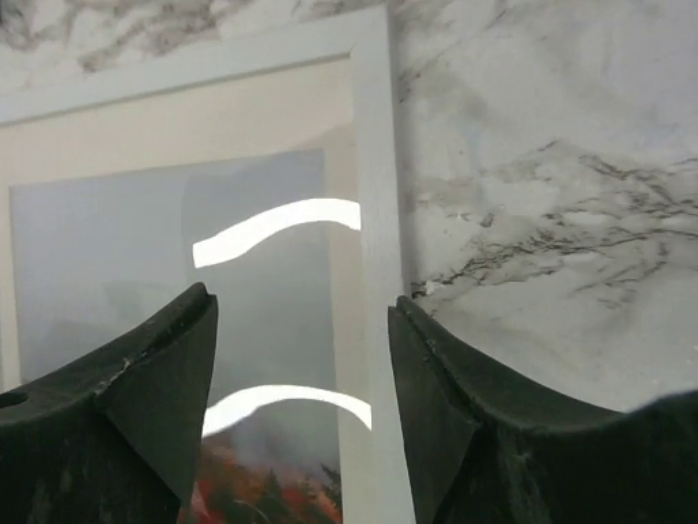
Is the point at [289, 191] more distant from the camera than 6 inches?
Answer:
Yes
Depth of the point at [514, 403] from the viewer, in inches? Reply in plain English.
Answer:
About 3.1 inches.
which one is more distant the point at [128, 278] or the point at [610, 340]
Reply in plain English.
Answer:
The point at [128, 278] lies farther out.
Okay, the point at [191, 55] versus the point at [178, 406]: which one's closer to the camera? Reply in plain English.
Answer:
Looks like the point at [178, 406].
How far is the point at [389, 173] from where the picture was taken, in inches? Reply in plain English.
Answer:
Around 11.1 inches.
